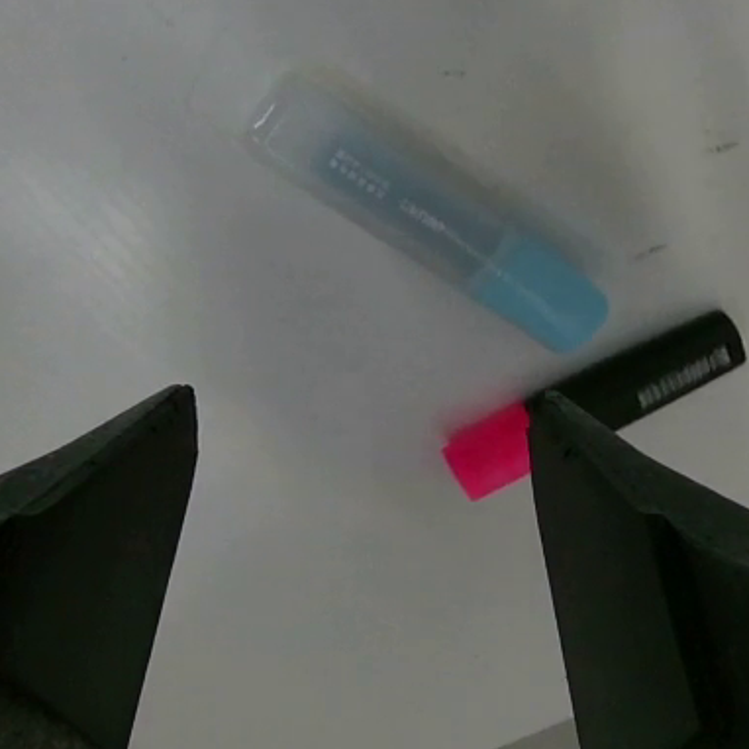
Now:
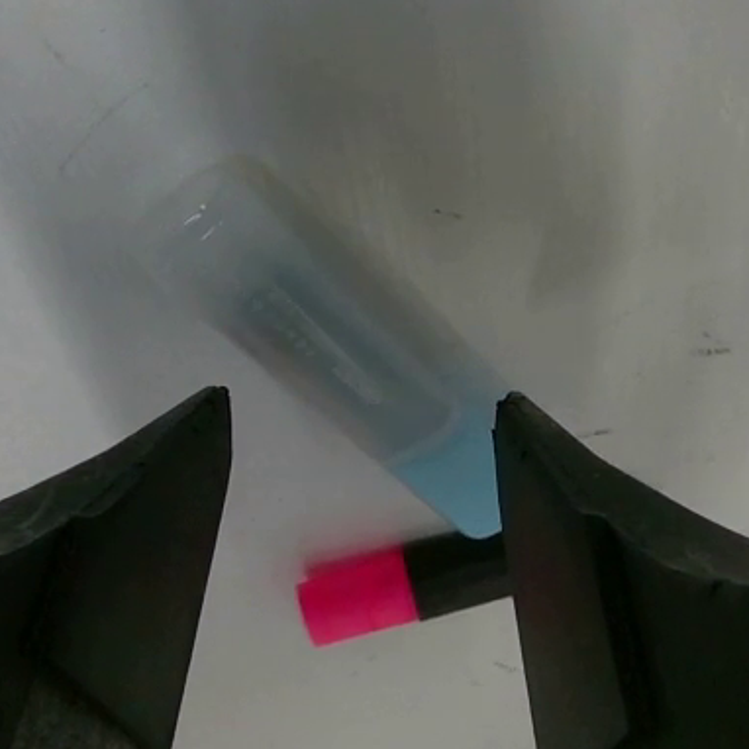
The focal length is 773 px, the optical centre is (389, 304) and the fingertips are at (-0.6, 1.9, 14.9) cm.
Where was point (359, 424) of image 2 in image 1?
[435, 254]
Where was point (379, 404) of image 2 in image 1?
[444, 231]
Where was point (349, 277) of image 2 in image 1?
[392, 133]
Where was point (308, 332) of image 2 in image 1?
[374, 179]
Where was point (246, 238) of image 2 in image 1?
[309, 118]
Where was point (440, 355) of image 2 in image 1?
[491, 198]
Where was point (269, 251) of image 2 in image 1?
[329, 126]
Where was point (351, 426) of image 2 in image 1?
[430, 258]
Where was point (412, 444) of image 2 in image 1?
[482, 261]
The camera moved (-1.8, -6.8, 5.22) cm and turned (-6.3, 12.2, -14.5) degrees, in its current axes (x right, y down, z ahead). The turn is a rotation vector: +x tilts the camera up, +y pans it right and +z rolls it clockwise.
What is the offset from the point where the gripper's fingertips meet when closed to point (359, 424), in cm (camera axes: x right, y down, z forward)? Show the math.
In image 1: (435, 254)
Lens distortion: small
Corrected for the turn = (435, 254) rotated by (6.3, -12.2, 14.5) degrees = (293, 160)
Disparity in y = 160 − 424 = -264 px
Pixels from centre = 160 − 304 = -144 px
Depth = (focal length × move down − pixels from centre × move ahead) / disparity = (773 × (-6.8) − (-144) × 5.22) / (-264) = (-5256.4 − (-751.68)) / (-264) = -4504.72 / (-264) = 17.1 cm
Right of the camera = (x − centre x) × depth / focal length = (359 − 389) × 17.1 / 773 = -0.7 cm
Down from the camera = (y − centre y) × depth / focal length = (424 − 304) × 17.1 / 773 = 2.7 cm
Offset = (right, down, depth) − fingertips = (-0.7, 2.7, 17.1) − (-0.6, 1.9, 14.9) = (-0.1, 0.8, 2.2) cm
Between the fingers? no
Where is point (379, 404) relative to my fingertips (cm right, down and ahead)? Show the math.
In image 1: (444, 231)
Lens distortion: small
Corrected for the turn = (444, 231) rotated by (6.3, -12.2, 14.5) degrees = (308, 140)
Disparity in y = 140 − 404 = -264 px
Pixels from centre = 140 − 304 = -164 px
Depth = (focal length × move down − pixels from centre × move ahead) / disparity = (773 × (-6.8) − (-164) × 5.22) / (-264) = (-5256.4 − (-856.08)) / (-264) = -4400.32 / (-264) = 16.7 cm
Right of the camera = (x − centre x) × depth / focal length = (379 − 389) × 16.7 / 773 = -0.2 cm
Down from the camera = (y − centre y) × depth / focal length = (404 − 304) × 16.7 / 773 = 2.2 cm
Offset = (right, down, depth) − fingertips = (-0.2, 2.2, 16.7) − (-0.6, 1.9, 14.9) = (0.4, 0.3, 1.8) cm
Between the fingers? maybe
